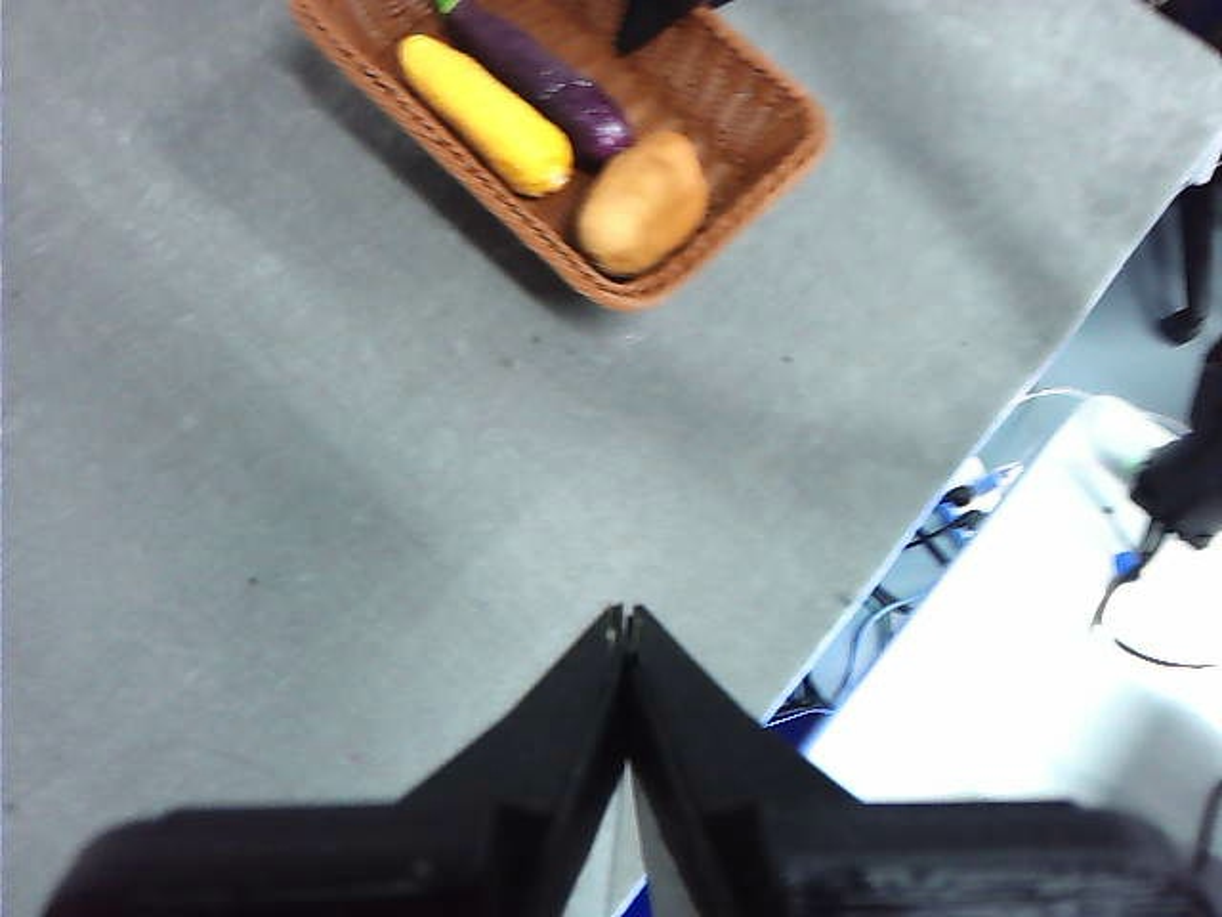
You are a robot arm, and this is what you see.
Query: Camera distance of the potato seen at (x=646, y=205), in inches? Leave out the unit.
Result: 20.2
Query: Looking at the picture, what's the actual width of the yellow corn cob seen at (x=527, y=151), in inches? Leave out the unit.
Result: 1.6
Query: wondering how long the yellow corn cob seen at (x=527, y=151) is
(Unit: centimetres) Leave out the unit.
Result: 13.7
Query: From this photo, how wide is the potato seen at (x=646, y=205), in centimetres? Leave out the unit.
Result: 8.7
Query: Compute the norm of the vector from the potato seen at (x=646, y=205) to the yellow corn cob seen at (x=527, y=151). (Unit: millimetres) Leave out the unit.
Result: 81
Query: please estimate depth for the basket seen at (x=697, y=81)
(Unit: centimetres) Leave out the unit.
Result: 56.4
